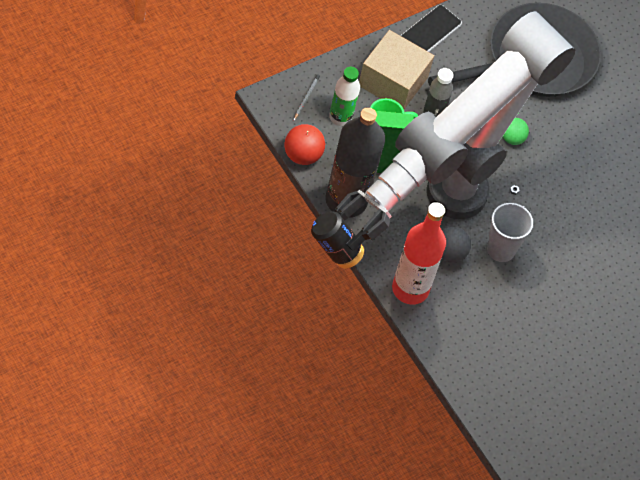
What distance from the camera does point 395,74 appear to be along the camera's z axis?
4.414 meters

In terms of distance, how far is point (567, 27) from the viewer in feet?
15.150

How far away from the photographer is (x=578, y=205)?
4404 millimetres

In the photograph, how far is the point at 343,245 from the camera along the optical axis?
159.86 inches

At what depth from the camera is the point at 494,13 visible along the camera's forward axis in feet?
15.198

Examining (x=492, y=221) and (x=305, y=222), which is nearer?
(x=492, y=221)

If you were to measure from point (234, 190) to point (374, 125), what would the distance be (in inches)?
47.32

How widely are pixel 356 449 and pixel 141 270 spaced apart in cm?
68.0

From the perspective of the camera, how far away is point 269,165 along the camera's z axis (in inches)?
208.77

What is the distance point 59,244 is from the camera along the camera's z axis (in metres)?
5.113

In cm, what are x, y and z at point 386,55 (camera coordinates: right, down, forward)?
(13.9, -38.5, 443.6)

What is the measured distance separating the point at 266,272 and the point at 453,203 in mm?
924

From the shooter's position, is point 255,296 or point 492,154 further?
point 255,296

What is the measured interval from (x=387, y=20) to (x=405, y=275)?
1.562m

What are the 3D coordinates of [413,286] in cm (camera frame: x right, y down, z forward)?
(18.3, 9.1, 417.3)

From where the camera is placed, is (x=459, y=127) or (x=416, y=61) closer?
(x=459, y=127)

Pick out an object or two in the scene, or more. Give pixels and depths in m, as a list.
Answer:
- jar (336,239): 4.045 m

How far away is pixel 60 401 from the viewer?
4902 mm
